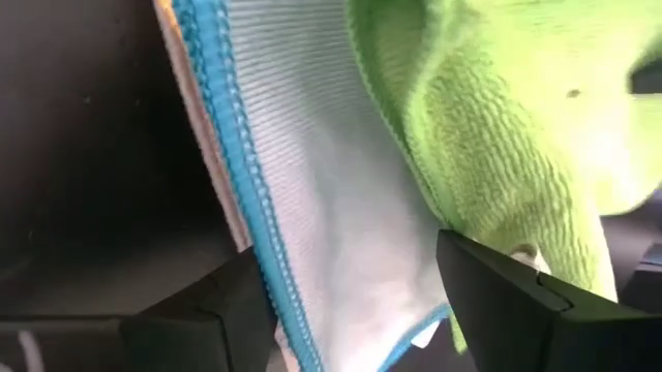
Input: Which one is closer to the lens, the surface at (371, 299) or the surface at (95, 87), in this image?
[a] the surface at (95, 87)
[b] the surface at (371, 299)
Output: a
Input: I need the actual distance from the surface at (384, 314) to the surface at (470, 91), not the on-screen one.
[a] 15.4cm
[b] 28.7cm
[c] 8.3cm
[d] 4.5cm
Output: c
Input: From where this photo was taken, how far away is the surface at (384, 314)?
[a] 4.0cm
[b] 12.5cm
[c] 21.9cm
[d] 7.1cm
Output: b
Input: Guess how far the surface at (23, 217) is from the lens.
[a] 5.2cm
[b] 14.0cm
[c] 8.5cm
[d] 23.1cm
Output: c
